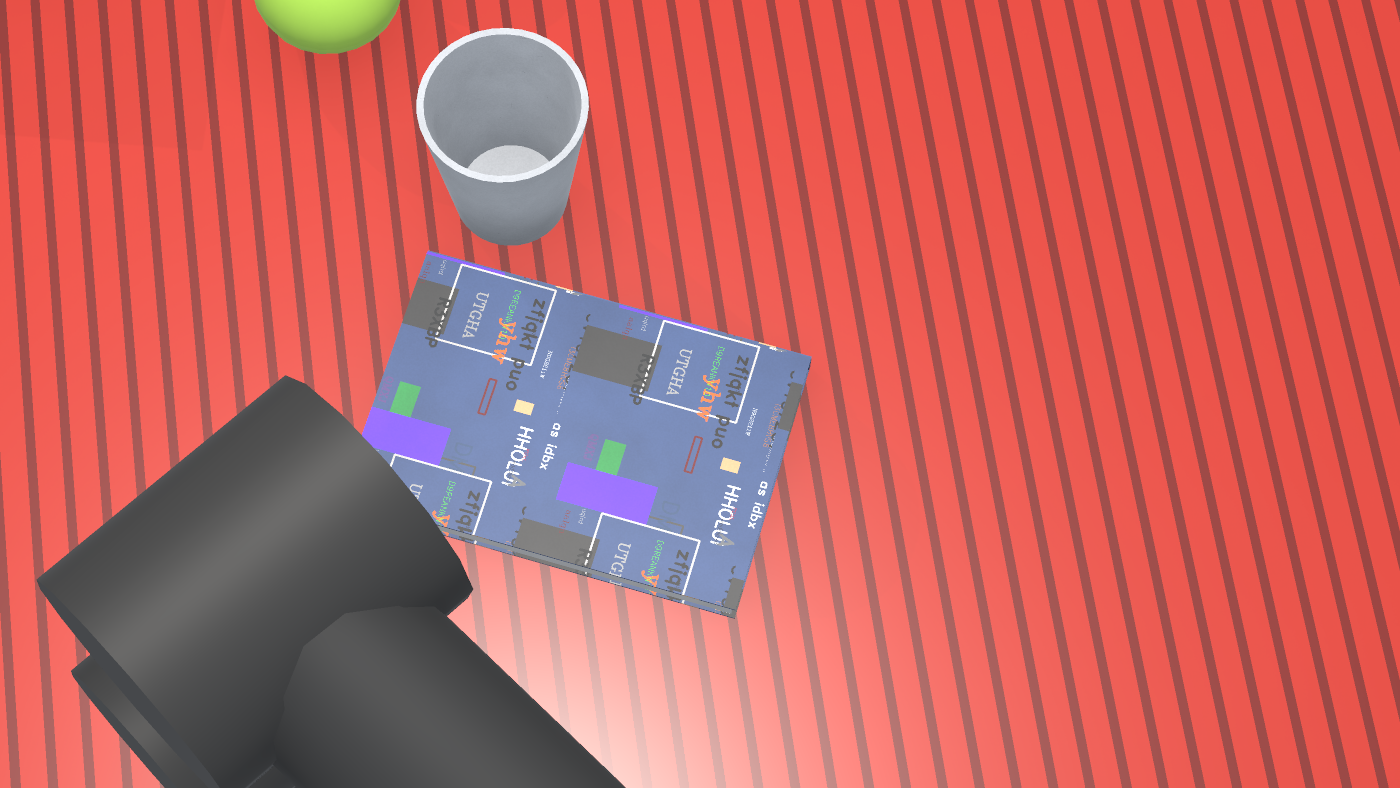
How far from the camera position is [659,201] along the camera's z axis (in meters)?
1.30

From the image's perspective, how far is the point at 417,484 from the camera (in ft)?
4.07

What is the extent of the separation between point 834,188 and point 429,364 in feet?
0.66

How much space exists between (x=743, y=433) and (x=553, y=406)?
3.24 inches

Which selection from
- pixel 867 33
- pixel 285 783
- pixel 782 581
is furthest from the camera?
pixel 867 33

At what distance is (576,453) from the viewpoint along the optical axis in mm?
1246

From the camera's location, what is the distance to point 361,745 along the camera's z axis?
2.545 feet

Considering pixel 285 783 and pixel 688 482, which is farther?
pixel 688 482

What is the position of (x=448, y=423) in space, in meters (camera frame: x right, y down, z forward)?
(-0.108, 0.013, 1.250)

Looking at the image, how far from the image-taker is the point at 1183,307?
129.1 cm

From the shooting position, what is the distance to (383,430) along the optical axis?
124.8 cm

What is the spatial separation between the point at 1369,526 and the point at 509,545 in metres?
0.37

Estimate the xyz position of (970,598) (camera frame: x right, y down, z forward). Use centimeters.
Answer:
(11.5, 8.7, 124.0)

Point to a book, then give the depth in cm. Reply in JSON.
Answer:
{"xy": [586, 431], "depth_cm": 125.0}

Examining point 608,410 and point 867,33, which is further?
point 867,33

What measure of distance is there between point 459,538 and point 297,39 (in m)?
0.24

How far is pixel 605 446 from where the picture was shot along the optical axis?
4.094 ft

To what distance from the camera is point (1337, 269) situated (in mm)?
1299
